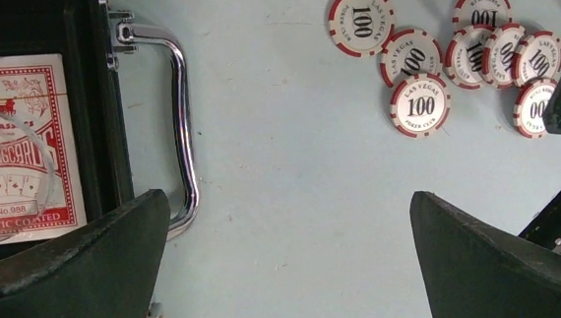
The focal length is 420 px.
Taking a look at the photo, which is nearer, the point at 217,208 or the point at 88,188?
the point at 88,188

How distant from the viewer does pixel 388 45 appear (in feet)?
0.817

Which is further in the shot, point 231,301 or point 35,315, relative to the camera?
point 231,301

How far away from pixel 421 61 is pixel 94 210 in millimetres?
200

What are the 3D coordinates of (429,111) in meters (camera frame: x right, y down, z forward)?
(0.093, -0.029, 0.260)

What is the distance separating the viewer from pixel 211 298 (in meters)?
0.264

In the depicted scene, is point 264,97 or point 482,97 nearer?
point 264,97

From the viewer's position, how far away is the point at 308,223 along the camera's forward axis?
0.265 metres

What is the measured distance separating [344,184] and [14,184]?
0.583ft

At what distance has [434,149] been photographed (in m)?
0.270

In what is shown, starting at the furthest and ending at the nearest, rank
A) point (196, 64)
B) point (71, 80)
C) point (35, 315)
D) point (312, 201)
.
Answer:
point (312, 201)
point (196, 64)
point (71, 80)
point (35, 315)

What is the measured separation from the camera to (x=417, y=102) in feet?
0.842

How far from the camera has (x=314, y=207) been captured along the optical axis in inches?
10.37

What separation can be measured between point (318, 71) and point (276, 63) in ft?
0.084

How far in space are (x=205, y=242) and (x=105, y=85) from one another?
0.358ft

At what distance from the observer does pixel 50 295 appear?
79 mm

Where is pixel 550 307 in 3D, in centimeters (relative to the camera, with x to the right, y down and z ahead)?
(4.4, 2.4, 6.8)

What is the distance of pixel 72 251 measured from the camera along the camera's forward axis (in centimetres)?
9.2

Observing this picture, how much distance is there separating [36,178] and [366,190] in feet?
0.599

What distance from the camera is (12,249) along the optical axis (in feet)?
0.702

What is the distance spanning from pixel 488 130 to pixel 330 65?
0.117 metres

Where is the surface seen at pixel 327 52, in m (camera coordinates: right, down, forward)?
(0.028, -0.062, 0.247)

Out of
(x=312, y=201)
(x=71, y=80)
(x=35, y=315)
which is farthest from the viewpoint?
(x=312, y=201)
